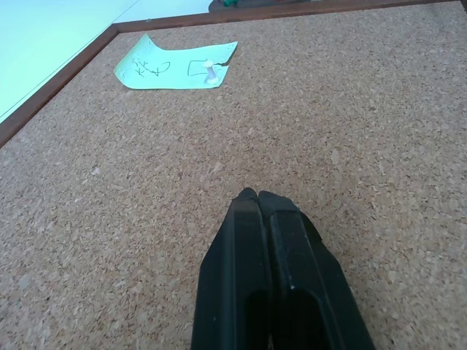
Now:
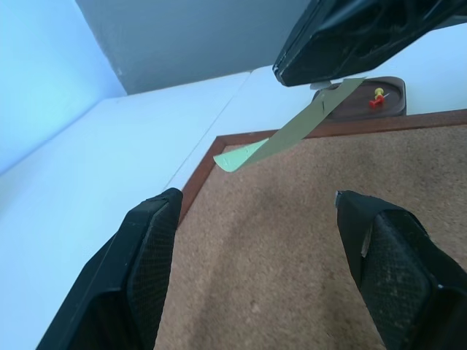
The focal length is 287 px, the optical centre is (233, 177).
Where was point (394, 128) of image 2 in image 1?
[288, 13]
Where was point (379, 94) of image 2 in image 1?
out of view
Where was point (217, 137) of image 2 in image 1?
[113, 24]
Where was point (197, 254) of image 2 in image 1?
[55, 130]
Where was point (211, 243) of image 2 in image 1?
[73, 119]
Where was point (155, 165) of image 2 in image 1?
[43, 57]
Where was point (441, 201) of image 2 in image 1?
[305, 73]
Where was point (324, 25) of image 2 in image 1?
moved
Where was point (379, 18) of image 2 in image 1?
moved
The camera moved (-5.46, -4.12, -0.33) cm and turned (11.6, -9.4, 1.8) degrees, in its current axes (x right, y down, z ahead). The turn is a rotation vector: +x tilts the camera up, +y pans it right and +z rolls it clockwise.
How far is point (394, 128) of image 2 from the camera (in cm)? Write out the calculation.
Same point in image 1: (288, 13)
Lens distortion: small
Corrected for the turn = (288, 13) rotated by (-11.6, 9.4, -1.8) degrees = (327, 76)
Shift in x = 327 - 394 = -67 px
Pixels from centre = 327 - 233 = 94 px
Depth = (focal length * move right - pixels from centre * move ahead) / shift = (287 * (-5.46) - 94 * (-0.33)) / (-67) = (-1567.02 - (-31.02)) / (-67) = -1536 / (-67) = 22.9 cm
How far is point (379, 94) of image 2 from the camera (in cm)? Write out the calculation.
Same point in image 1: out of view, so can't triangulate
Depth by eye ~ 27.7 cm
